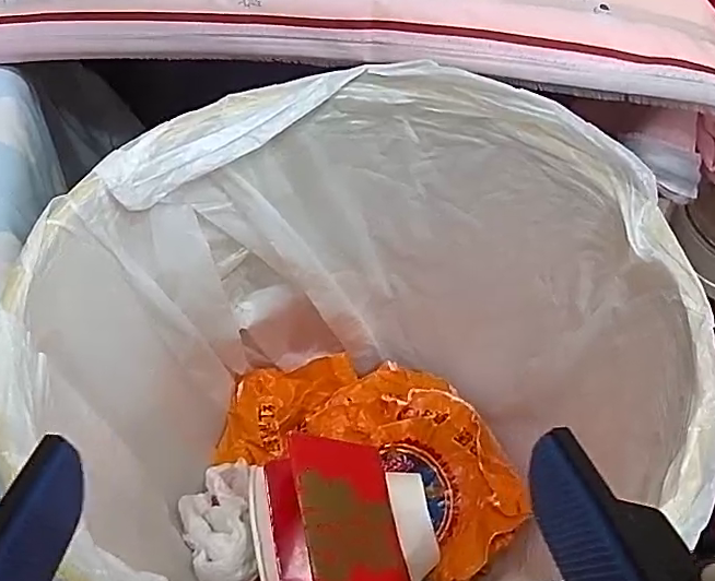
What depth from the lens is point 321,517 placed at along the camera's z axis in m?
0.28

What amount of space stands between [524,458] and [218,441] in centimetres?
17.0

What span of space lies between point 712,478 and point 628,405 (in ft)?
0.27

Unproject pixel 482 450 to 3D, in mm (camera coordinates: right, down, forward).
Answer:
(69, 88, 362)

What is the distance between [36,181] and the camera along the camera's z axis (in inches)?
12.32

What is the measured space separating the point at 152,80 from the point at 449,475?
1.191 ft

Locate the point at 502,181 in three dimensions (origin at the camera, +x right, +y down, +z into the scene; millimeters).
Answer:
(66, -48, 298)

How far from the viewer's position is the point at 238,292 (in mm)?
339

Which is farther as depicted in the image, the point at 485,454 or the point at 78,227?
the point at 485,454

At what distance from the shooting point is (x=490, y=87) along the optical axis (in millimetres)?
273

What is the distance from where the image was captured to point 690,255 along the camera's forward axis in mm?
578

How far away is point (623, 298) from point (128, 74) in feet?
1.36

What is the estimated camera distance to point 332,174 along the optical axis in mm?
315

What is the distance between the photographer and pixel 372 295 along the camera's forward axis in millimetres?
374

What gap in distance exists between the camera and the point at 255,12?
0.31 meters

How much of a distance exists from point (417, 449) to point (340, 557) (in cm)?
9.8

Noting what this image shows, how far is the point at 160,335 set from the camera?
0.30m

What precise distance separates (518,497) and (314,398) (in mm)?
131

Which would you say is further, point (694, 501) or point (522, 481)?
point (522, 481)

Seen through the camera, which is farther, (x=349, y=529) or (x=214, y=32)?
(x=214, y=32)

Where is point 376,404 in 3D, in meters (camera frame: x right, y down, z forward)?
(0.011, 0.064, 0.380)

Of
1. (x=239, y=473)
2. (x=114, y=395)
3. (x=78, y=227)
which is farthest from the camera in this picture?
(x=239, y=473)

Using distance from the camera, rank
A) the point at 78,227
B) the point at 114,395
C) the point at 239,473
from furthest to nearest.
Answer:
the point at 239,473 → the point at 114,395 → the point at 78,227
